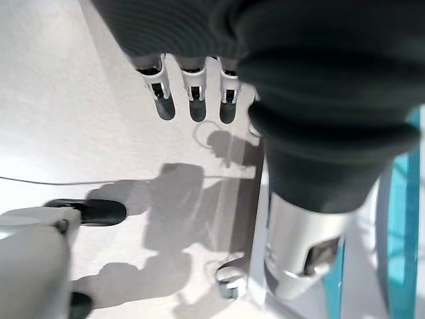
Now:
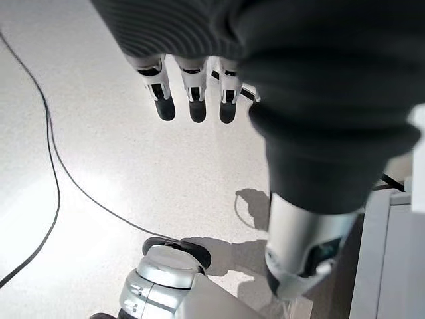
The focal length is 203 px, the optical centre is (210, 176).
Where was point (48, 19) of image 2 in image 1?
out of view
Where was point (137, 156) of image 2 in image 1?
out of view
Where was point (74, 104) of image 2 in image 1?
out of view
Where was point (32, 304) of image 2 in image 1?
out of view
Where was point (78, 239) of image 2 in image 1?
out of view
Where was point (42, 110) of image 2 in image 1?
out of view
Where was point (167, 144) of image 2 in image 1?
[34, 83]
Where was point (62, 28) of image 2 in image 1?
out of view
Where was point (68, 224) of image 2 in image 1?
out of view
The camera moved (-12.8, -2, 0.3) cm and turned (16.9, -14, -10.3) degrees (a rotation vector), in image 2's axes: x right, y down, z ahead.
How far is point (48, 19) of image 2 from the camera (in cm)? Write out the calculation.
Match in image 1: out of view, so can't triangulate
Depth by eye ≈ 70.9 cm
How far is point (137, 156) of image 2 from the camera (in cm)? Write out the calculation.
Match in image 1: out of view, so can't triangulate
Depth by eye ≈ 62.9 cm
